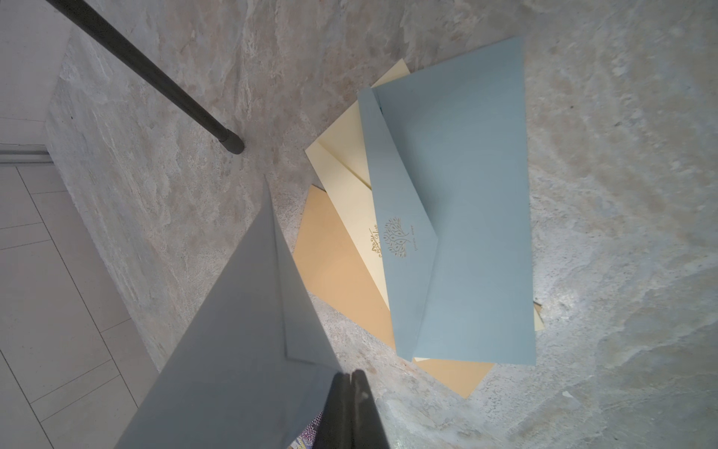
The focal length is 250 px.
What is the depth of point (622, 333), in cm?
17.5
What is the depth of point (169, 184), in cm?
37.0
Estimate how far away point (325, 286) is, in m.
0.285
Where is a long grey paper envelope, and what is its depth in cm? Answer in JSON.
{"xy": [454, 108], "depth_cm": 18.4}
